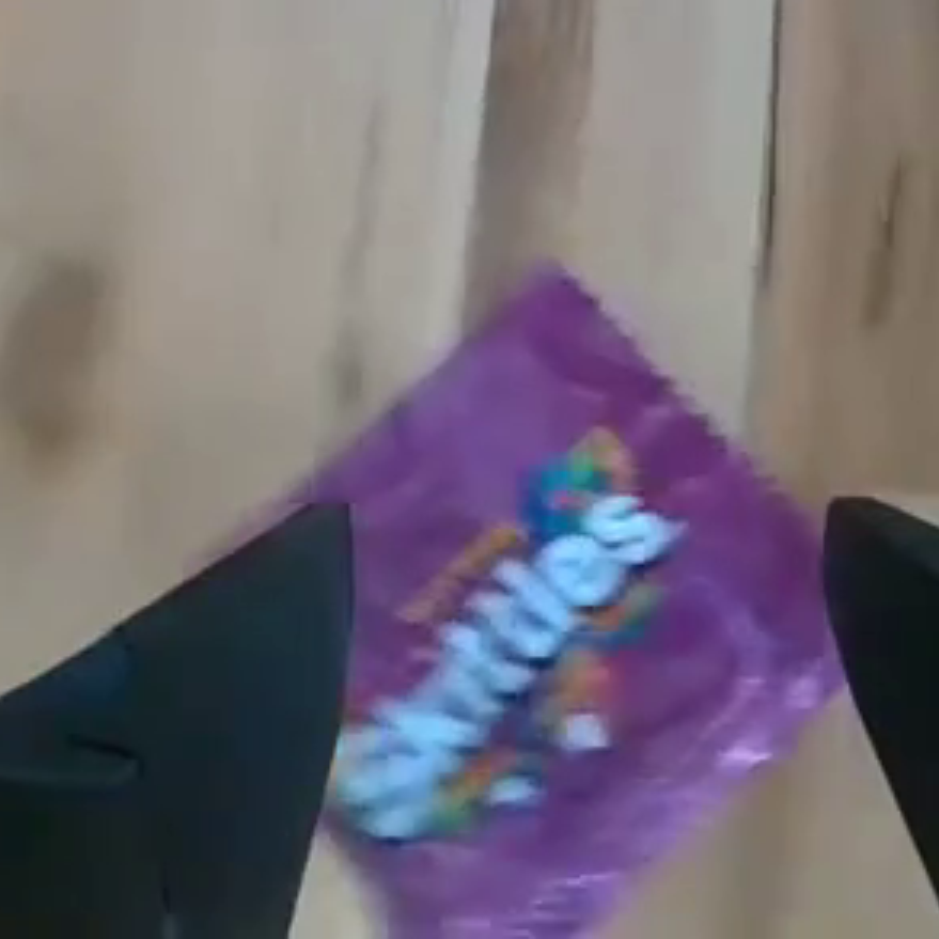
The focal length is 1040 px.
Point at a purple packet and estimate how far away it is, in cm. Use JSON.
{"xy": [594, 664], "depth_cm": 14.3}
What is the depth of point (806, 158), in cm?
16.2
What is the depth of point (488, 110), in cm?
16.9
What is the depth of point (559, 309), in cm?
16.2
